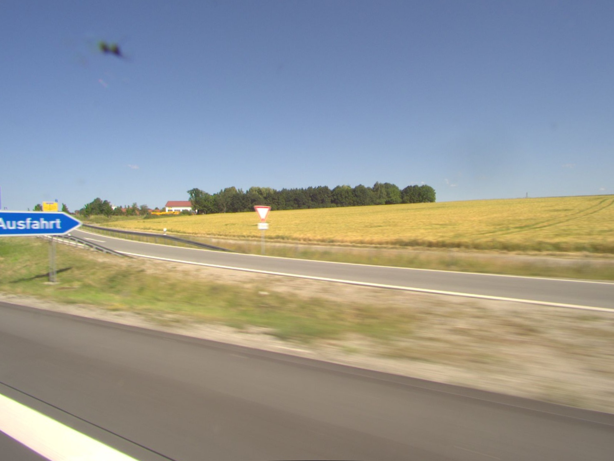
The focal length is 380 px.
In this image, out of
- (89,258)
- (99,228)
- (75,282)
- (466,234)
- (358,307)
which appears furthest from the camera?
(99,228)

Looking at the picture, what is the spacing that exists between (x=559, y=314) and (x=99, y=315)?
29.1ft

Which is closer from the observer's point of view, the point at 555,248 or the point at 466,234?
the point at 555,248

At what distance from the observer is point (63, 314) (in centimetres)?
782

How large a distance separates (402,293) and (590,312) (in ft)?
11.9

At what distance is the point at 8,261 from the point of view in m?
22.9

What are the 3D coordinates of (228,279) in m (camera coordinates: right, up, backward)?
(-2.47, -1.48, -11.98)

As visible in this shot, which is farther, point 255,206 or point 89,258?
point 255,206

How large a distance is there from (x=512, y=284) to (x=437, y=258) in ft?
36.8

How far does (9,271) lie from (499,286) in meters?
24.1

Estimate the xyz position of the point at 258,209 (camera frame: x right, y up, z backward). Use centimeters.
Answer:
(-316, 129, -2455)

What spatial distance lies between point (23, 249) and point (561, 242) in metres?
37.5

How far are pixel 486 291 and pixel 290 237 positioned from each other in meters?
40.5

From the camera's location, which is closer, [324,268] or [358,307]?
[358,307]

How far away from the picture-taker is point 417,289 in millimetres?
9424

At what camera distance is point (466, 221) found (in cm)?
5555

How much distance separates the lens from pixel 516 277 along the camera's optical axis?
12233 mm

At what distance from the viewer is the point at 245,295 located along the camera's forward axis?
10.3m

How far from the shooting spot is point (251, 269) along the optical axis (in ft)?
46.1

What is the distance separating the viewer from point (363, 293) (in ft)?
30.0

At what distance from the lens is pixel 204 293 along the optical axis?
11216 mm

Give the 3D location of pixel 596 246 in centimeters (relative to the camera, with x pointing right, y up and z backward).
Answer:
(1937, -99, -2485)

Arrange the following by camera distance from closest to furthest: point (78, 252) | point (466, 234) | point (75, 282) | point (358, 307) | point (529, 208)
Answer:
point (358, 307)
point (75, 282)
point (78, 252)
point (466, 234)
point (529, 208)
